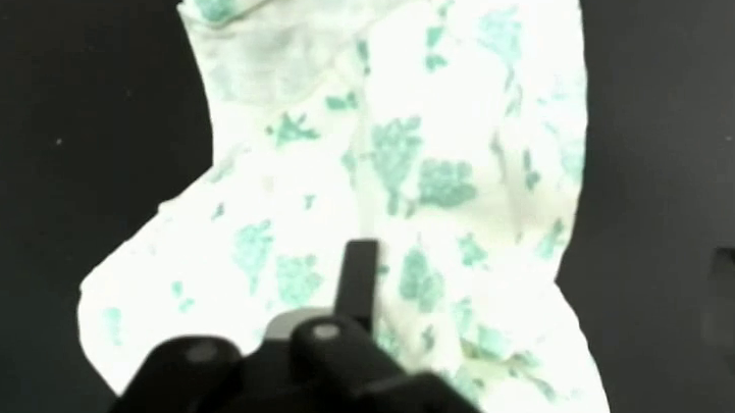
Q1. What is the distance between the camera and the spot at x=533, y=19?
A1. 18.6 centimetres

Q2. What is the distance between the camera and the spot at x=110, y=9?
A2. 21.3 centimetres

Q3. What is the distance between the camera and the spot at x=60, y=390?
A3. 30.3 centimetres

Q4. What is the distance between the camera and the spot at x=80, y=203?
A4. 25.2 centimetres

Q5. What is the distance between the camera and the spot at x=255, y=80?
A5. 21.7 centimetres

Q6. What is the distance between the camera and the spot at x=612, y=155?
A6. 22.4 centimetres

